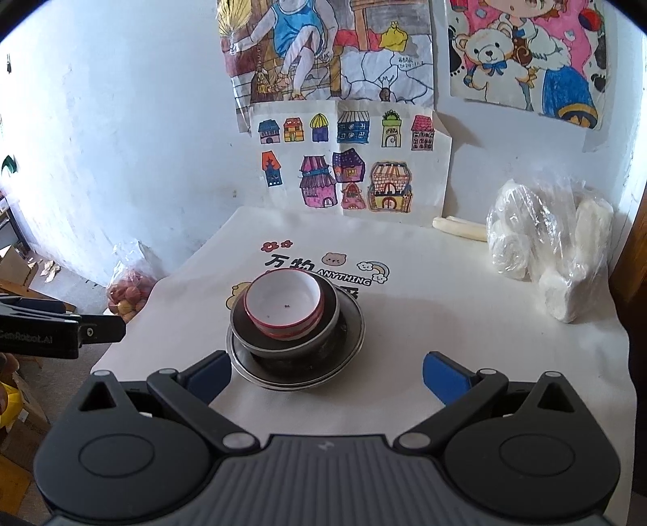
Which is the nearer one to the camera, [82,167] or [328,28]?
[328,28]

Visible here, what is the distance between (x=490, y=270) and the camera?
1.381ft

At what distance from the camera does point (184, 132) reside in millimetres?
587

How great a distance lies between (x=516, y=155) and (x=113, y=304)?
1416mm

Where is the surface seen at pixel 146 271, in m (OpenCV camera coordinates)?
(-0.766, -0.032, 1.099)

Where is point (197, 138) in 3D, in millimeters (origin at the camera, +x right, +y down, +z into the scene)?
(-298, -325, 588)

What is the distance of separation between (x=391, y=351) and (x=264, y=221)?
1.281ft

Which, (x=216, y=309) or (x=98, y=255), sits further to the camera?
(x=98, y=255)

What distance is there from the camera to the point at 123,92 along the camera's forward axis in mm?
547

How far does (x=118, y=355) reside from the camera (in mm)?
369

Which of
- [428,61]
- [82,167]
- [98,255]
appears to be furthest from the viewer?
[98,255]

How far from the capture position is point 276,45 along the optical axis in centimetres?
39.5

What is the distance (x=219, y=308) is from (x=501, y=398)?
0.414 m

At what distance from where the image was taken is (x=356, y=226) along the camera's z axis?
54.9cm

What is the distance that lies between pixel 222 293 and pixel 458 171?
436 mm

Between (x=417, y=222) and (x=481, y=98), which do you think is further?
(x=417, y=222)

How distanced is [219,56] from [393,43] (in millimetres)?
332

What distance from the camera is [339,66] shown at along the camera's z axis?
39.7cm

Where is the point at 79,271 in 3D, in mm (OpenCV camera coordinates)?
(-1874, -58, 1680)

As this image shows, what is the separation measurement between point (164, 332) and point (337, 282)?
0.275m

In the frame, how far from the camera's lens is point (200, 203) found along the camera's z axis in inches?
28.47

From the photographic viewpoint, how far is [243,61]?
1.397 ft

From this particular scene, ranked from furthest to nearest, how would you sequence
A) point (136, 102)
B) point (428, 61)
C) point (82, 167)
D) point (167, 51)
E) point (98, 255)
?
point (98, 255)
point (82, 167)
point (136, 102)
point (167, 51)
point (428, 61)
